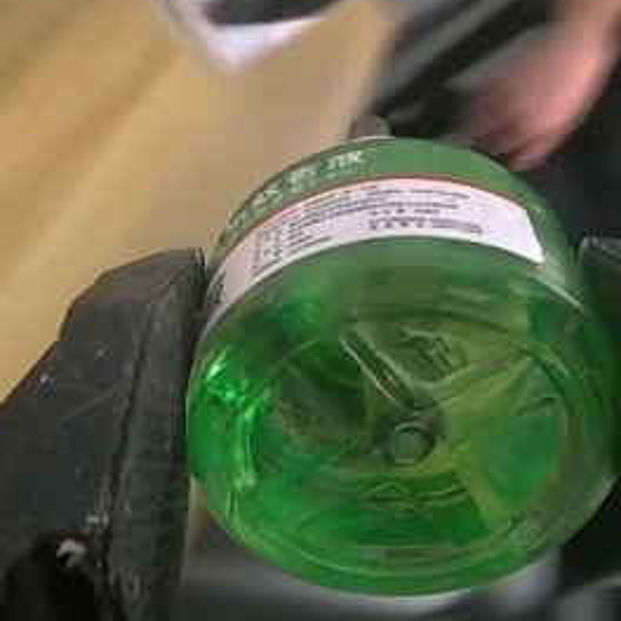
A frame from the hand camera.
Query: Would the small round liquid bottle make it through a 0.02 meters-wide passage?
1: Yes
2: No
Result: 2: No
